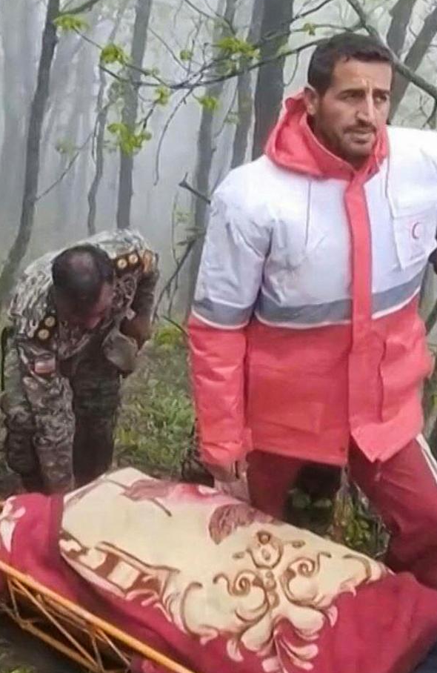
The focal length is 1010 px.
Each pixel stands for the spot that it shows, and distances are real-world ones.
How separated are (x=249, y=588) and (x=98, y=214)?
7871 mm

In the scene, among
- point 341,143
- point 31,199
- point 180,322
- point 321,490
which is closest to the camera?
point 341,143

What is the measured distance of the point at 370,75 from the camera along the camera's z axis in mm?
2335

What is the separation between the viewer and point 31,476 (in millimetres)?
3400

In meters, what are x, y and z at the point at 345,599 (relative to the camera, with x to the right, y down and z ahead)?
(0.30, 0.63, 2.41)

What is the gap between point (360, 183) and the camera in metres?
2.38

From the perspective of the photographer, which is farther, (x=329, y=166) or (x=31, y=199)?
(x=31, y=199)

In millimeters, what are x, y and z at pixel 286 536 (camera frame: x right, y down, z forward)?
(172, 510, 2577)

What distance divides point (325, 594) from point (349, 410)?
454 millimetres

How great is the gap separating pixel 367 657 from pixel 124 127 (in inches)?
119

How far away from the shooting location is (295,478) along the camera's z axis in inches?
114

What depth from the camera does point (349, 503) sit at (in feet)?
11.1

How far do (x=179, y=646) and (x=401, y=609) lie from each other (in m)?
0.53

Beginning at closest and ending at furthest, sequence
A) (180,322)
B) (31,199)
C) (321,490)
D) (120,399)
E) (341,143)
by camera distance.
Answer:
(341,143) < (321,490) < (120,399) < (180,322) < (31,199)

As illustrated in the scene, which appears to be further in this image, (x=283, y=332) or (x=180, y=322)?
(x=180, y=322)

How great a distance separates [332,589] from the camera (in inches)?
96.0

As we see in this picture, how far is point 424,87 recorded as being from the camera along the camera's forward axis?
130 inches

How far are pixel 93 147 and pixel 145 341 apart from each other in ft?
17.1

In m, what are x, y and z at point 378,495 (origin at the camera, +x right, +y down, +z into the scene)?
(0.42, 0.42, 2.67)

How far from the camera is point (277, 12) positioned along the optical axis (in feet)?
20.1

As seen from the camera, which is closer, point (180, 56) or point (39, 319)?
point (39, 319)

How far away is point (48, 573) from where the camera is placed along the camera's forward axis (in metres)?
2.57

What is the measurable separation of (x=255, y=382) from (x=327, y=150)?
24.3 inches
